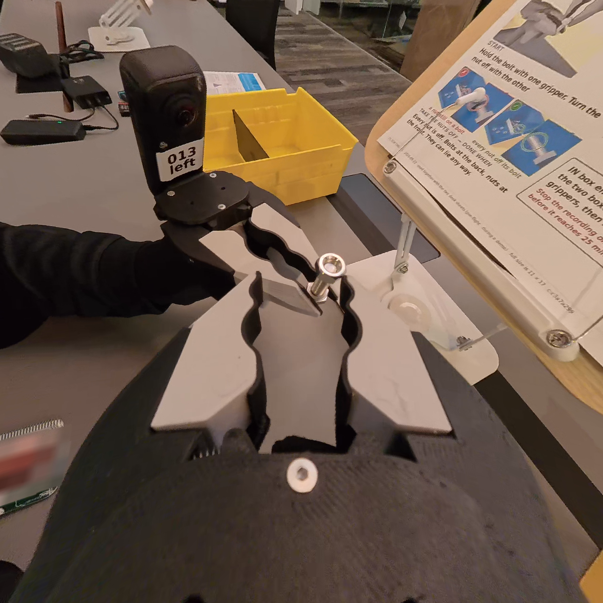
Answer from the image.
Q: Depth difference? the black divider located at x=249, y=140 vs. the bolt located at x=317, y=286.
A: 289mm
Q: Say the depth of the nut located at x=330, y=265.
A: 151mm
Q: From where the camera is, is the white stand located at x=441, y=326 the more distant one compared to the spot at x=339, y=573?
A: Yes
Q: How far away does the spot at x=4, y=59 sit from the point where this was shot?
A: 626mm
